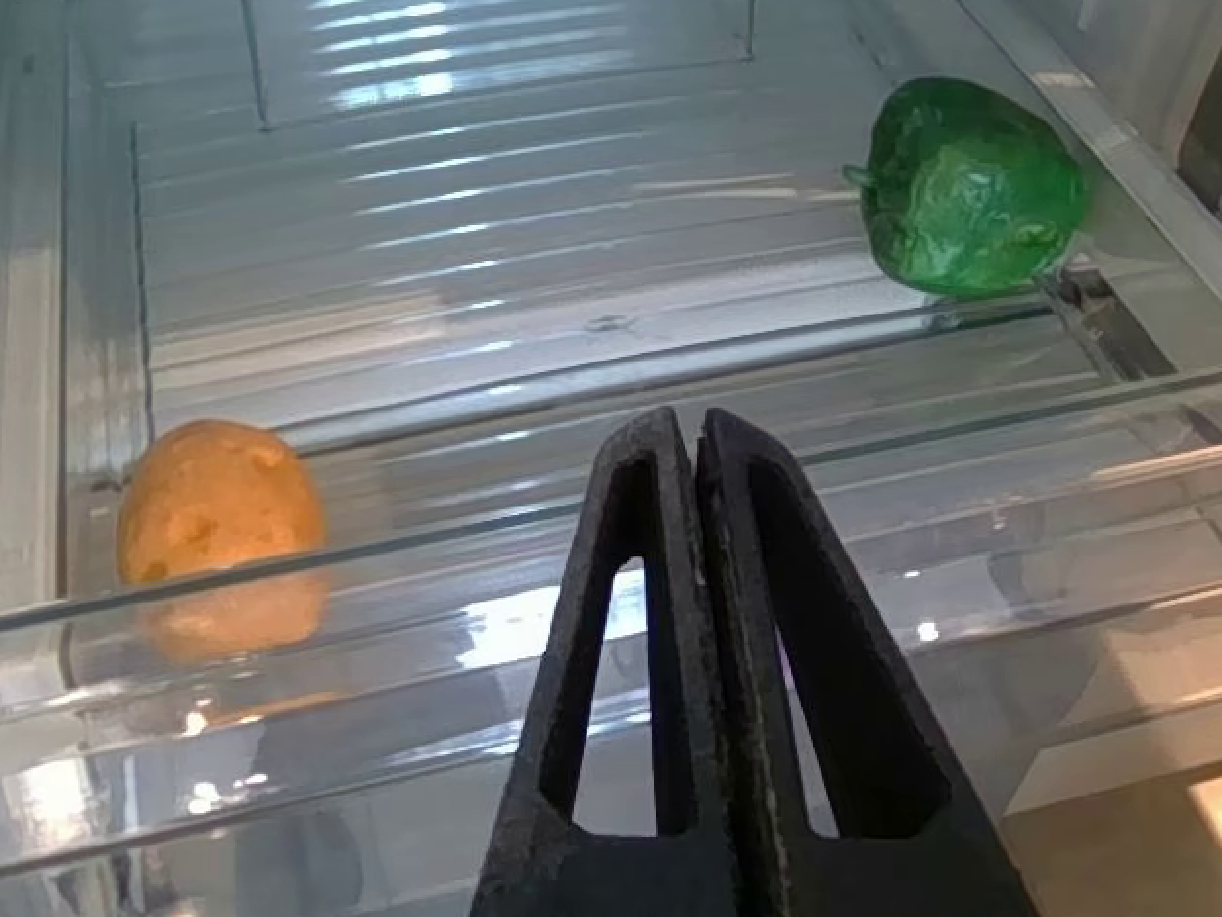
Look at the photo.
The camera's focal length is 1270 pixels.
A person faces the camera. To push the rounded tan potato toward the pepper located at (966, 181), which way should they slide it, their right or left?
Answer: left
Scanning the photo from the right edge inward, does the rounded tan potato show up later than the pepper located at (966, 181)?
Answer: yes
